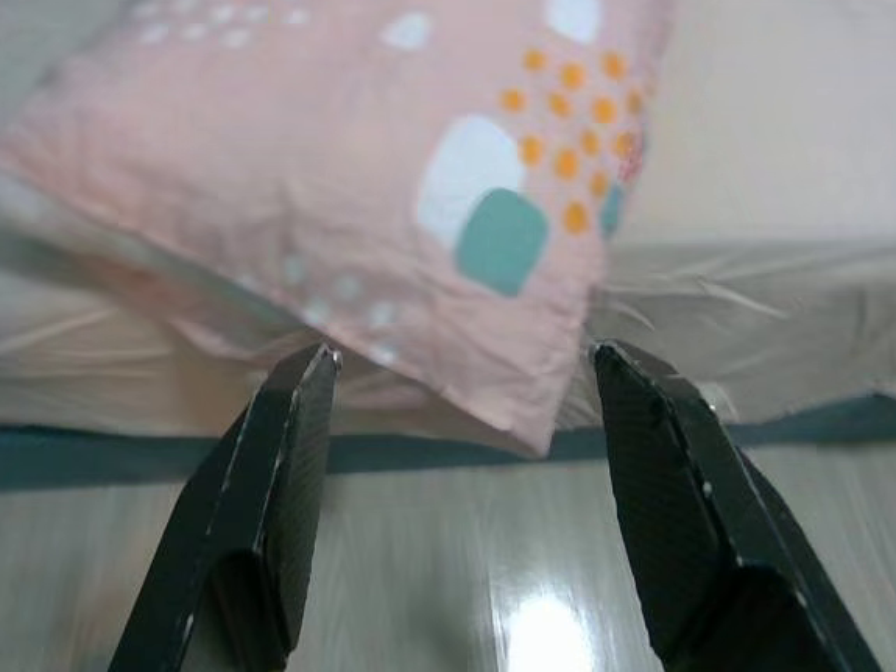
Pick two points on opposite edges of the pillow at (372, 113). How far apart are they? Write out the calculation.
Actual size ≈ 31.4 cm
Edge pixels: (113, 32), (625, 193)
Size in the image = sqrt((625 - 113)^2 + (193 - 32)^2) = 537 px
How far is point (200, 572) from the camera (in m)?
0.065
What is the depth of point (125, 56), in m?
0.372
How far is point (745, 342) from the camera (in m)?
0.507
